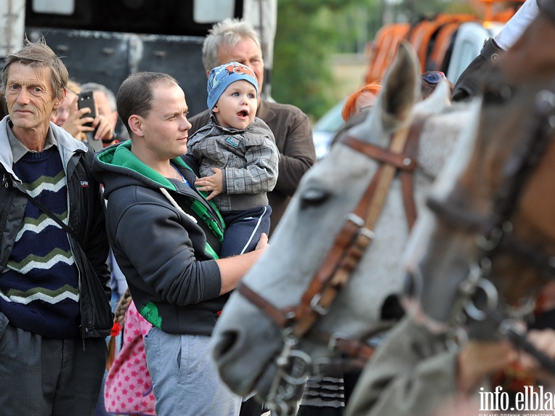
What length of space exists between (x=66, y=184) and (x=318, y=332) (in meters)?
3.02

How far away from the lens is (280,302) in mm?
4429

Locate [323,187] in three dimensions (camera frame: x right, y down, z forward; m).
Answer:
(0.13, -0.06, 4.40)

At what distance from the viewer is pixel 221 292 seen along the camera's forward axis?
654cm

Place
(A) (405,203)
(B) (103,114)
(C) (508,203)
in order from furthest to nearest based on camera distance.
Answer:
(B) (103,114)
(A) (405,203)
(C) (508,203)

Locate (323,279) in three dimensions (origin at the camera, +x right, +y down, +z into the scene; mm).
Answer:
(126, 195, 4297)

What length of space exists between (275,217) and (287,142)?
60 centimetres

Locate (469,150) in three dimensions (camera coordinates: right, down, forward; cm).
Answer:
(42, -12, 342)

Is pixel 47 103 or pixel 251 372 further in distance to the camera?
pixel 47 103

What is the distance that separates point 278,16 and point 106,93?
35177 millimetres

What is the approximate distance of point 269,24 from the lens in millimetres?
12714

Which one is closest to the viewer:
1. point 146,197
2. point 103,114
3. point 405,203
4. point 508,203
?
point 508,203

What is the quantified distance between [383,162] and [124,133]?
783 centimetres

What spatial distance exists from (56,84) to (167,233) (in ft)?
4.24

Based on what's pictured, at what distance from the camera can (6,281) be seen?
23.1 feet

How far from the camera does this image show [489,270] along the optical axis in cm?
332

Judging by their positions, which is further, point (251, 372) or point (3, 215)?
point (3, 215)

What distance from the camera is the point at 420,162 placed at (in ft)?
14.0

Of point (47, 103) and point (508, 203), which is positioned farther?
point (47, 103)

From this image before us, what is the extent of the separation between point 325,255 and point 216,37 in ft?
15.5

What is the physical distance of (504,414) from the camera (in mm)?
3706

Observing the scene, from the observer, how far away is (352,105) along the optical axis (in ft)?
24.5

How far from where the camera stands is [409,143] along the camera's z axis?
4276 mm
